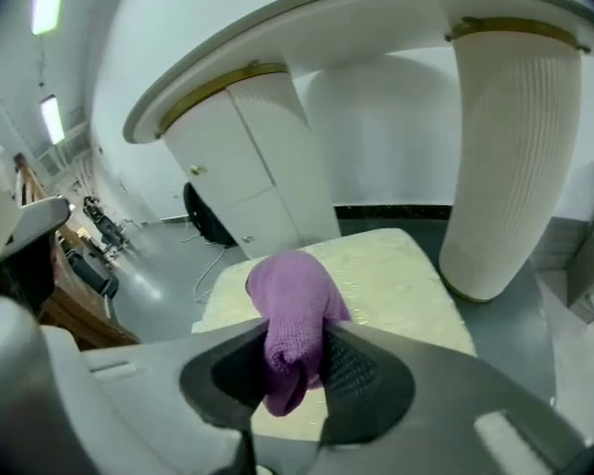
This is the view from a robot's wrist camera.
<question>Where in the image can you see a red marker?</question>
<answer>not in the image</answer>
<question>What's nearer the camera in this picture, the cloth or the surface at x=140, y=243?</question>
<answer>the cloth</answer>
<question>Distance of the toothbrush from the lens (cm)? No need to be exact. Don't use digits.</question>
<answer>not in the image</answer>
